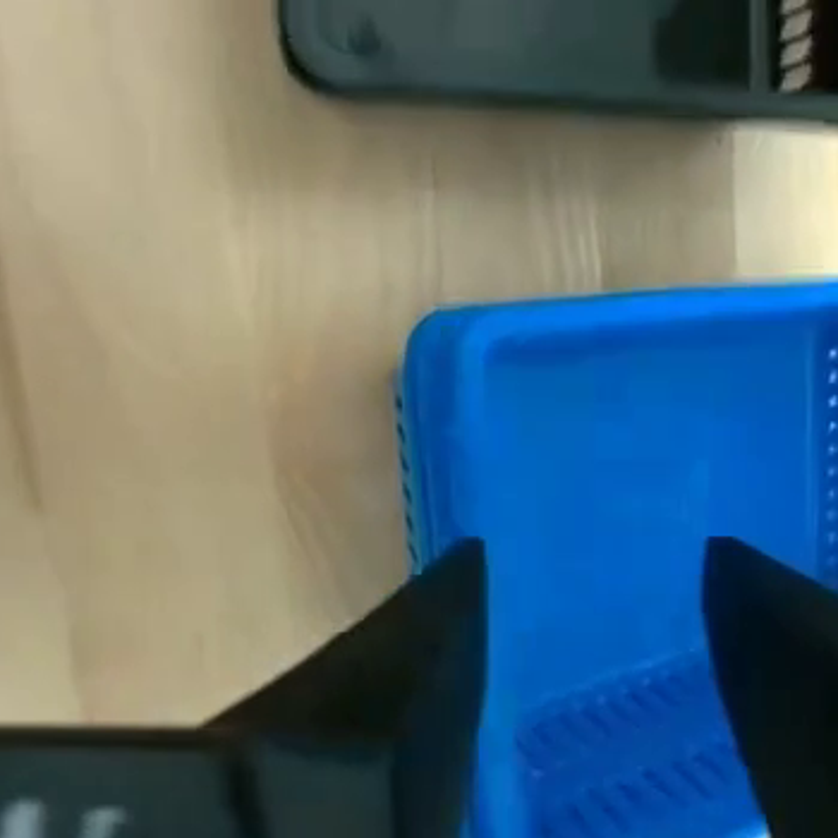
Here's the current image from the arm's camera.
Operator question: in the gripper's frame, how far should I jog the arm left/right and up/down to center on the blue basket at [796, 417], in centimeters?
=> right: 7.2cm / down: 2.3cm
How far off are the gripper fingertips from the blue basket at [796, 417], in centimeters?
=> 15.1cm
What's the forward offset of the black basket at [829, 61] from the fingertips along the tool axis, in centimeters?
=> 12.7cm
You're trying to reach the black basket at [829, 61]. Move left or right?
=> right
